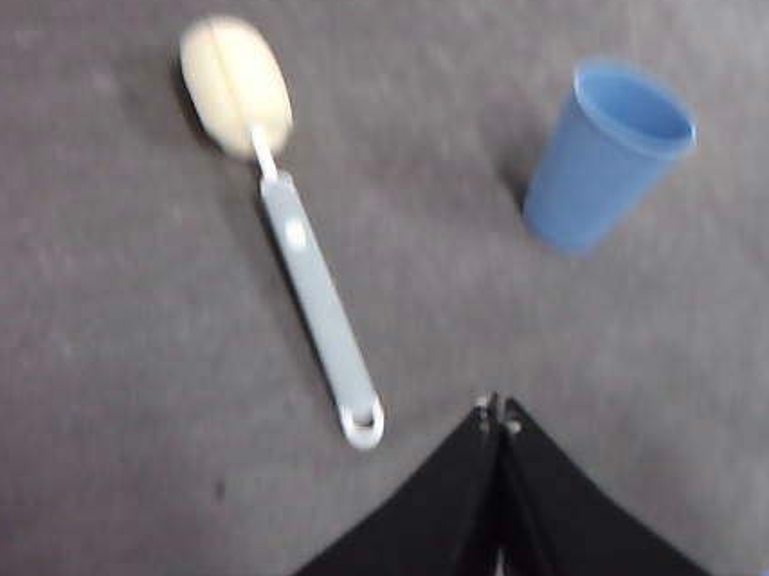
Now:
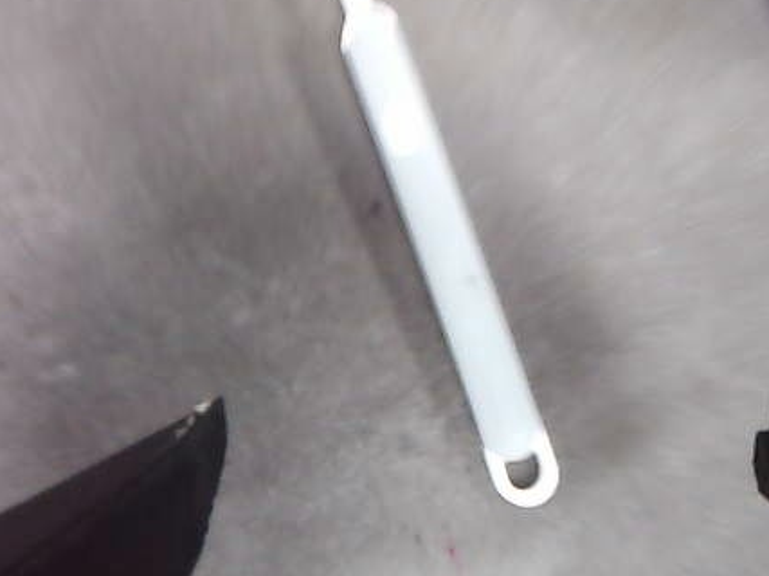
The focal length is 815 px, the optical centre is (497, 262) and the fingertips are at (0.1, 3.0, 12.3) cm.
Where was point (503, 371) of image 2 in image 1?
[353, 364]
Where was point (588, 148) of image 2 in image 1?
[405, 267]
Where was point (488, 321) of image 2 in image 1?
[344, 337]
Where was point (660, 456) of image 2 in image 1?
[445, 428]
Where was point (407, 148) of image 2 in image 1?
[298, 246]
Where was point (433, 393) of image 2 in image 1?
[306, 382]
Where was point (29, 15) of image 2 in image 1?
[54, 162]
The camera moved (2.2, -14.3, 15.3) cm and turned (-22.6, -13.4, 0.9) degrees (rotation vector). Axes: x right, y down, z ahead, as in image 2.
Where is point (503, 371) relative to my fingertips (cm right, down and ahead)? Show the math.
Same point in image 1: (353, 364)
Lens distortion: small
Without the rotation = (353, 364) rotated by (22.6, 13.4, -0.9) degrees = (545, 37)
Parallax in y = 37 - 371 = -334 px
Pixels from centre = 37 - 262 = -225 px
Depth = (focal length × move down - pixels from centre × move ahead) / parallax = (815 × (-14.3) - (-225) × 15.3) / (-334) = (-11654.5 - (-3442.5)) / (-334) = -8212 / (-334) = 24.6 cm
Right of the camera = (x - centre x) × depth / focal length = (503 - 497) × 24.6 / 815 = 0.2 cm
Down from the camera = (y - centre y) × depth / focal length = (371 - 262) × 24.6 / 815 = 3.3 cm
Offset = (right, down, depth) - fingertips = (0.2, 3.3, 24.6) - (0.1, 3.0, 12.3) = (0.1, 0.3, 12.3) cm
Would closing now pinch that exact spot? no
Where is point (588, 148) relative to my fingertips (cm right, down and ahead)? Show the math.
Same point in image 1: (405, 267)
Lens distortion: small
Without the rotation = (405, 267) rotated by (22.6, 13.4, -0.9) degrees = (597, -73)
Parallax in y = -73 - 148 = -221 px
Pixels from centre = -73 - 262 = -335 px
Depth = (focal length × move down - pixels from centre × move ahead) / parallax = (815 × (-14.3) - (-335) × 15.3) / (-221) = (-11654.5 - (-5125.5)) / (-221) = -6529 / (-221) = 29.5 cm
Right of the camera = (x - centre x) × depth / focal length = (588 - 497) × 29.5 / 815 = 3.3 cm
Down from the camera = (y - centre y) × depth / focal length = (148 - 262) × 29.5 / 815 = -4.1 cm
Offset = (right, down, depth) - fingertips = (3.3, -4.1, 29.5) - (0.1, 3.0, 12.3) = (3.2, -7.1, 17.2) cm
Would closing now pinch that exact spot? no
